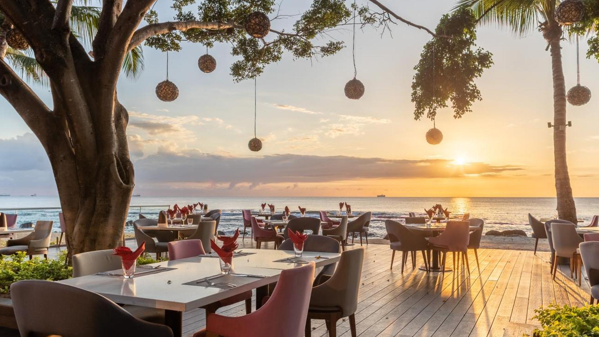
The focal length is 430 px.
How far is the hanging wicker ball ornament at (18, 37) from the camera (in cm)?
529.7
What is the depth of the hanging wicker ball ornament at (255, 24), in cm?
466.0
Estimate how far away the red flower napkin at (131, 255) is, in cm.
261.7
